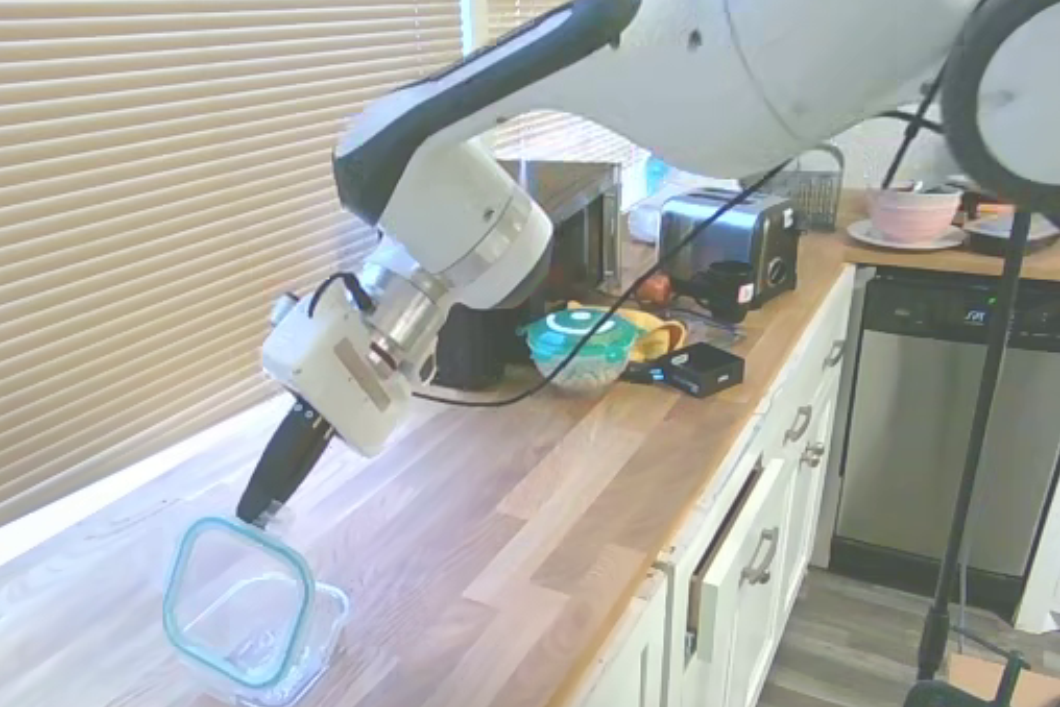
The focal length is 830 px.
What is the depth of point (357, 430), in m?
0.712
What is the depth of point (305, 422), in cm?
65.4
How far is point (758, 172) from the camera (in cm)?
47.8
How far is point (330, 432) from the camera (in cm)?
68.7
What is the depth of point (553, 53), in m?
0.468
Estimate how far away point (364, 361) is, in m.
0.672
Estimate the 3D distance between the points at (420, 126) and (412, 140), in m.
0.012
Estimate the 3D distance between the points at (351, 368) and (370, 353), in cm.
2.4
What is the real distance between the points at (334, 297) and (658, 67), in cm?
28.3
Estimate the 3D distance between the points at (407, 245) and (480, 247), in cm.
5.4
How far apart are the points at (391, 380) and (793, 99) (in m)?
0.406
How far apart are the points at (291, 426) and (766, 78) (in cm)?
42.4
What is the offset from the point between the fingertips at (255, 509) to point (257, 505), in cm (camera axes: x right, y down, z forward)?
0.4, -0.4, -0.9
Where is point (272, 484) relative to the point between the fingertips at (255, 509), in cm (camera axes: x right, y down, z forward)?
1.6, -2.1, -0.9
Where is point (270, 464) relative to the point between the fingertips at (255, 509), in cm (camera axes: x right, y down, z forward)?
1.3, -3.7, -0.5
